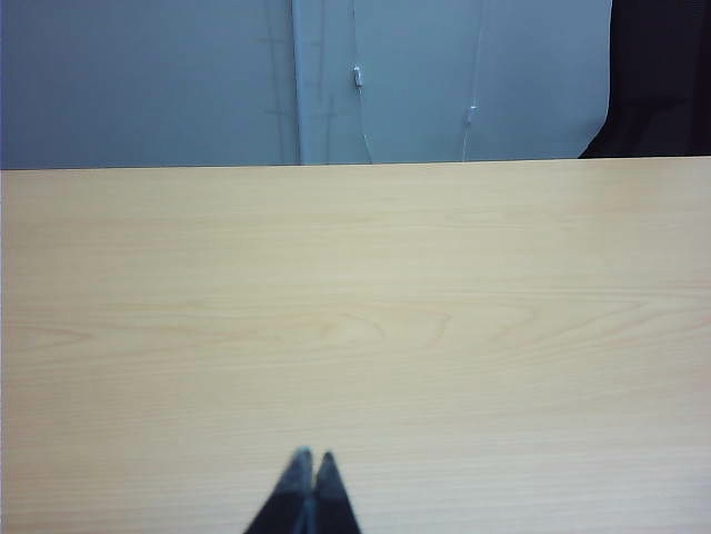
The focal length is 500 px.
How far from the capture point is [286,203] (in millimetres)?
601

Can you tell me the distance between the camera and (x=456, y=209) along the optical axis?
1.920 feet

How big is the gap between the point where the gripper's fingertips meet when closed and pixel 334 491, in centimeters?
1.0

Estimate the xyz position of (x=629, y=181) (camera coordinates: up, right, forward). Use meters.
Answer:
(0.113, 0.346, 0.664)

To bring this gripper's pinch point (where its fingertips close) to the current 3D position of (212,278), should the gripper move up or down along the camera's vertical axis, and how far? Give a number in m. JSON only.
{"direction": "up", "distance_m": 0.029}

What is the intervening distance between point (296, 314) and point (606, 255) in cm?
30.4

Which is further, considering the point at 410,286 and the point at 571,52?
the point at 571,52

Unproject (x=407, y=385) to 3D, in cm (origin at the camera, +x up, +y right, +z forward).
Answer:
(-7.6, 2.8, 32.9)

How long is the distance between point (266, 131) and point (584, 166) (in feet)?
4.756

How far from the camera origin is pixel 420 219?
56.0 centimetres

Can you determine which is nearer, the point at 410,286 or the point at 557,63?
the point at 410,286

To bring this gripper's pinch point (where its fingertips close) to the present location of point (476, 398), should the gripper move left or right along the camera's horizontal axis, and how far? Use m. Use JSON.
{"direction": "right", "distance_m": 0.079}

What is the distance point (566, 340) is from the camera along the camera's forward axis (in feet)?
1.219

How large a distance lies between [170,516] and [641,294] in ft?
1.273

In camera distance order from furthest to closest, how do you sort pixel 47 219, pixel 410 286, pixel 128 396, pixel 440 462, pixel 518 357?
pixel 47 219
pixel 410 286
pixel 518 357
pixel 128 396
pixel 440 462

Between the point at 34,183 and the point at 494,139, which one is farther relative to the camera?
the point at 494,139

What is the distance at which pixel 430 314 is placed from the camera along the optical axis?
1.312 ft

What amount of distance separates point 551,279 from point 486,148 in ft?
5.698

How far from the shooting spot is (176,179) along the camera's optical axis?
2.196ft

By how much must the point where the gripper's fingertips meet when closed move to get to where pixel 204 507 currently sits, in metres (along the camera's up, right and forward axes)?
(-0.082, -0.071, 0.159)

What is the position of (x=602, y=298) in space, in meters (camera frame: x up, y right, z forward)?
(-0.025, 0.197, 0.421)

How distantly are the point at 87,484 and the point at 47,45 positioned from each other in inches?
73.59

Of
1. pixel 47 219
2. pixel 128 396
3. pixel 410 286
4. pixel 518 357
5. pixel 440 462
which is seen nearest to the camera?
pixel 440 462

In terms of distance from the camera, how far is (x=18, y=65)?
167.8cm

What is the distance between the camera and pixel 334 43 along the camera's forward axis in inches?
73.42

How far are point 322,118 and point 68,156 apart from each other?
93.2 cm

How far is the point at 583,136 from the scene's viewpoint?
2051mm
